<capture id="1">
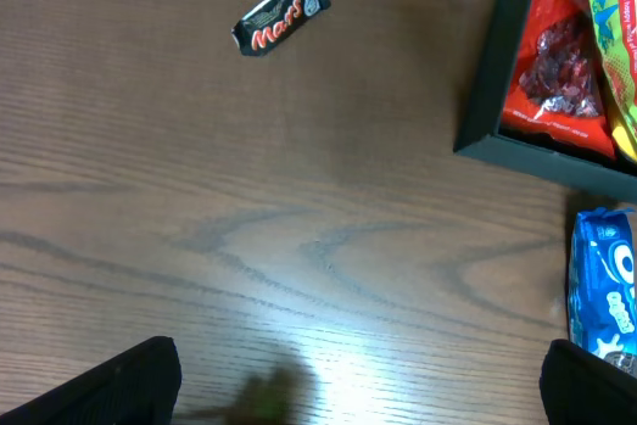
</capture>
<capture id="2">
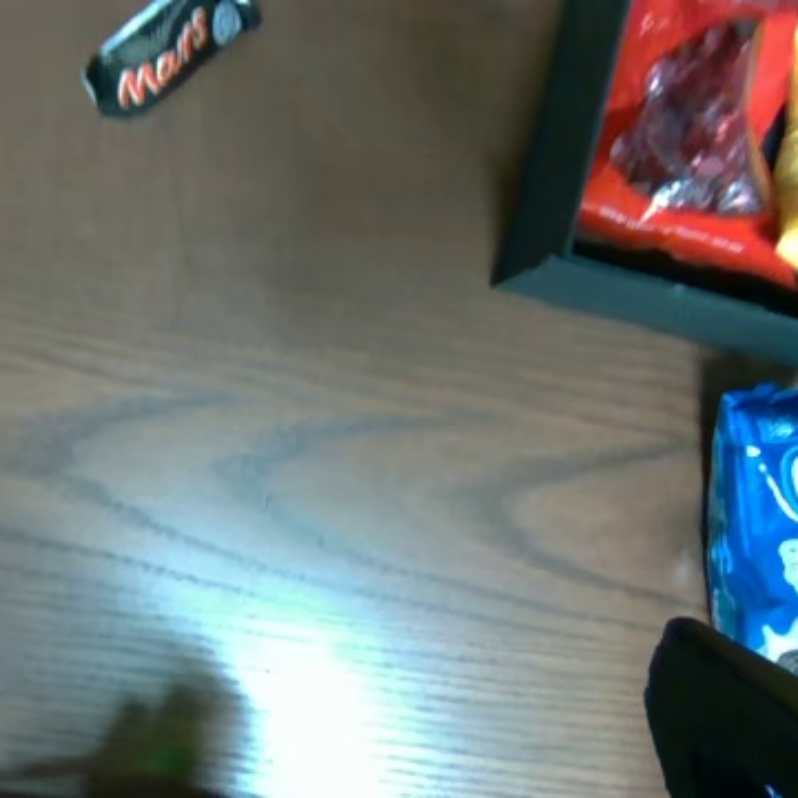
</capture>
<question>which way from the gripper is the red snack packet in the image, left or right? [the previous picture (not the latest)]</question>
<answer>Right</answer>
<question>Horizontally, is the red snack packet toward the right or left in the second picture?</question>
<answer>Right</answer>
